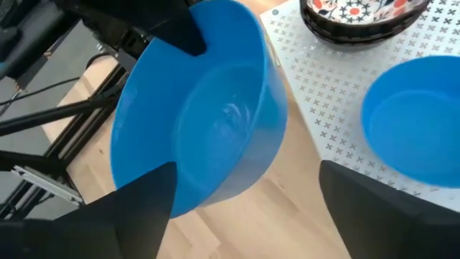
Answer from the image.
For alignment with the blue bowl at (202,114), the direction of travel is left.
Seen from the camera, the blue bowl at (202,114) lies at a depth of seventeen centimetres.
